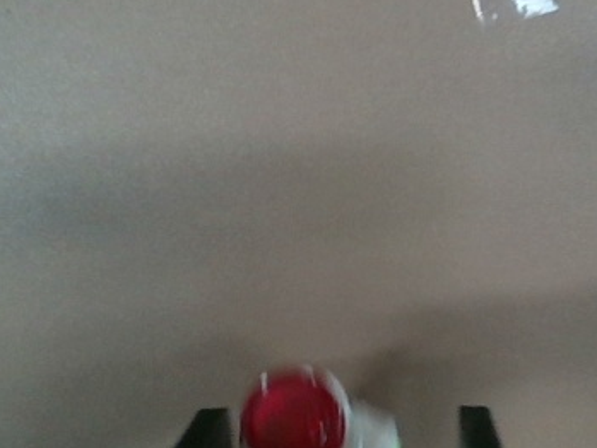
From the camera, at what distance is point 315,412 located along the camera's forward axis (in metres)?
0.173

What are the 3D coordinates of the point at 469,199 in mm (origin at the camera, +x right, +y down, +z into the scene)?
(53, -8, 199)

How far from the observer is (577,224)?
19.5 cm

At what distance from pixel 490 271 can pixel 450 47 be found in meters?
0.070

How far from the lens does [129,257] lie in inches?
8.77

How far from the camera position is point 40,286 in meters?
0.231

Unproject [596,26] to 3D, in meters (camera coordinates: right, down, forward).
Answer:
(0.087, -0.058, 0.182)

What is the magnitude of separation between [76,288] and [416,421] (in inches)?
4.71

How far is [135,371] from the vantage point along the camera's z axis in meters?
0.231

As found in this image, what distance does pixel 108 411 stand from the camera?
0.775 feet

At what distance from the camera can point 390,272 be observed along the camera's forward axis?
0.684ft

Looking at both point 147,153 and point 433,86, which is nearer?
point 433,86

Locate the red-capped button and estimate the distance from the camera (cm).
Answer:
(295, 426), 17.2 cm

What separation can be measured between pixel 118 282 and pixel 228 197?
47mm

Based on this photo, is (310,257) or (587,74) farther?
(310,257)

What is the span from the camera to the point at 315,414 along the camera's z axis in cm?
17.3

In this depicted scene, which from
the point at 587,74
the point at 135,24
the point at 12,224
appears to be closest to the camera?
the point at 587,74
